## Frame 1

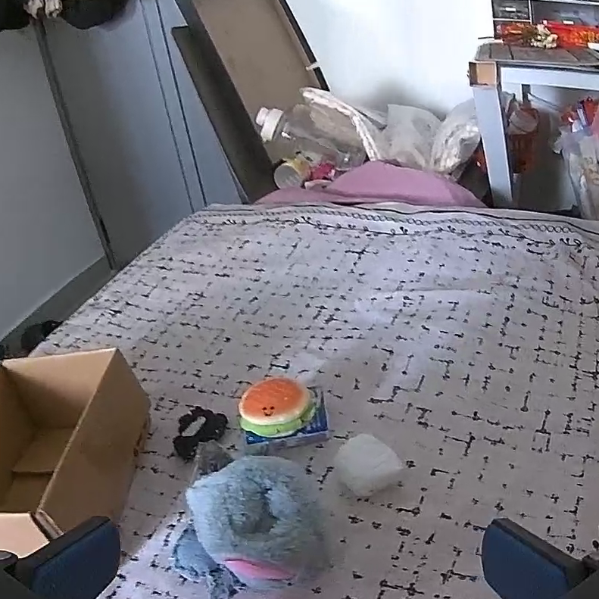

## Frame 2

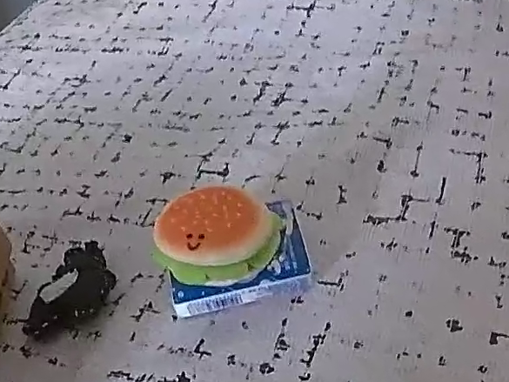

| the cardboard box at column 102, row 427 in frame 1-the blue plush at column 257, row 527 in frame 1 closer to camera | the blue plush |
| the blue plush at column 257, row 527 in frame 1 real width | 9 centimeters |
